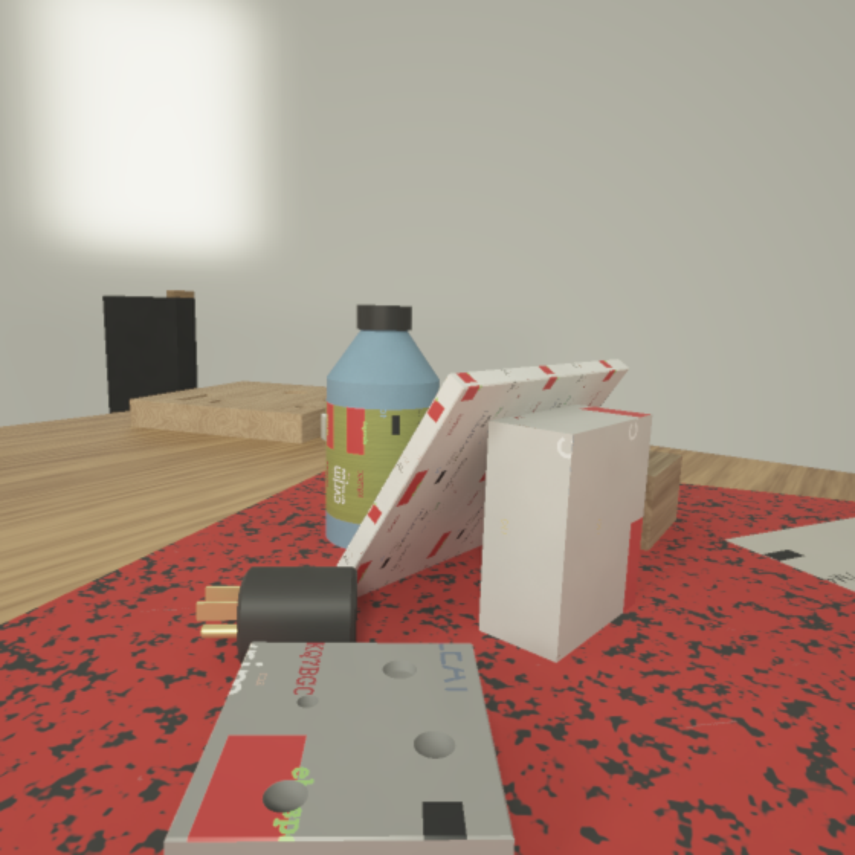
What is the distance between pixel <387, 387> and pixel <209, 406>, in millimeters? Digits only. 364
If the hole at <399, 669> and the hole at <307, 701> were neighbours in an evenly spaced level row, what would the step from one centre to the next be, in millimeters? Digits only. 29
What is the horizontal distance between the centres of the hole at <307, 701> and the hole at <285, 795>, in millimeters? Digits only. 34
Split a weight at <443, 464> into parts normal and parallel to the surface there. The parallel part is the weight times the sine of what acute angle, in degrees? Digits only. 57
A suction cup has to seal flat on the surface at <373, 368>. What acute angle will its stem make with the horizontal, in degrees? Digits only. 35
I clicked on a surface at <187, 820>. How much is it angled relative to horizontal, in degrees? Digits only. 0
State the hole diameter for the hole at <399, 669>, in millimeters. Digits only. 10
